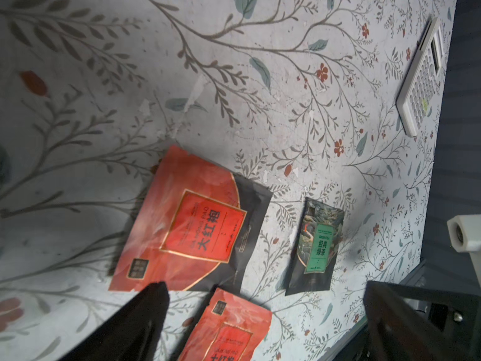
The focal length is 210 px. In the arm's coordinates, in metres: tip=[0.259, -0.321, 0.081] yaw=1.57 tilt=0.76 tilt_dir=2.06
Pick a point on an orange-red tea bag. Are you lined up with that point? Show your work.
Orange-red tea bag: at (188, 226)
Where the gripper would land, going straight down: (206, 244)
Gap right in the picture ~ -0.012 m
Gap up in the picture ~ 0.014 m
Picture right, in the arm's axes = (cos(yaw), sin(yaw)) = (cos(1.57), sin(1.57)) = (0.001, 1.000)
Picture up, in the arm's axes = (-sin(yaw), cos(yaw)) = (-1.000, 0.001)
Move = gap right * picture right + gap up * picture up = -0.012 * (0.001, 1.000) + 0.014 * (-1.000, 0.001) = (-0.014, -0.012) m
New position = tip + move = (0.259, -0.321) + (-0.014, -0.012) = (0.245, -0.333) m
Distance to move = sqrt((-0.014)**2 + (-0.012)**2) = 0.018 m
Lined up (within 0.02 m)? 0.018 < 0.02, so yes
